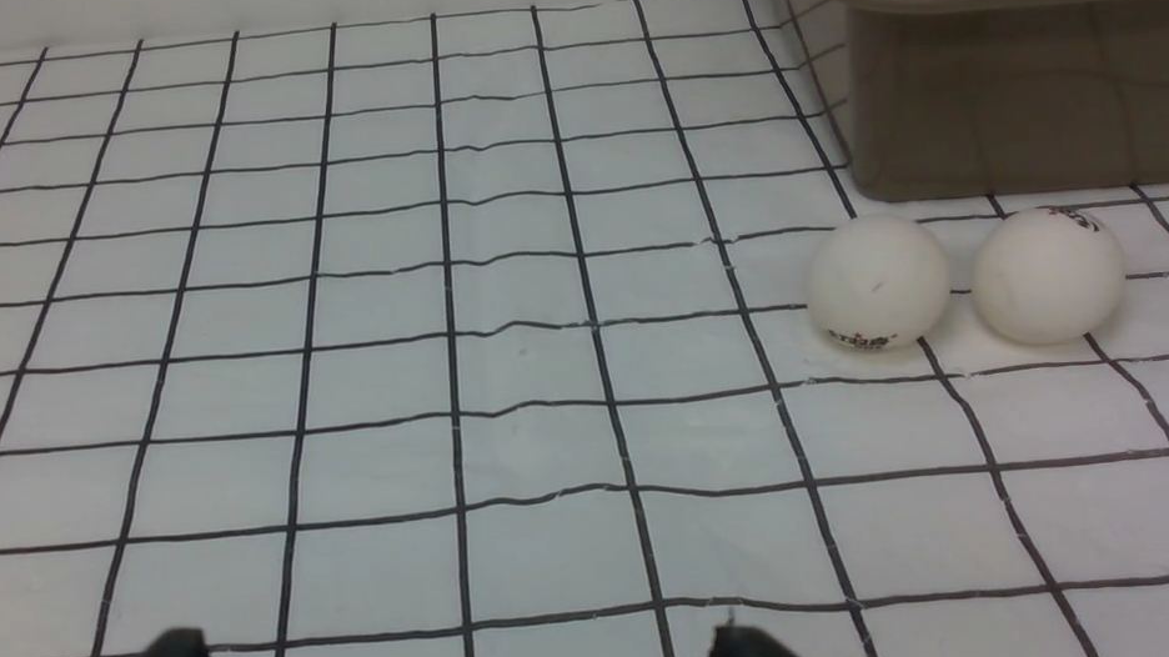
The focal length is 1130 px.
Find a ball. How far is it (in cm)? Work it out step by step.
Location: (882, 271)
Endpoints: (875, 348), (883, 215)
Size in the image = sqrt((883 - 875)^2 + (348 - 215)^2) = 133 px
Real size: about 3.9 cm
Depth = focal length * real size / size in the image = 1130 * 3.9 / 133 = 33.1 cm
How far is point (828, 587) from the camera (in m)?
0.282
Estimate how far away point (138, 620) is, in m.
0.294
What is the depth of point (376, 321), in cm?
37.9
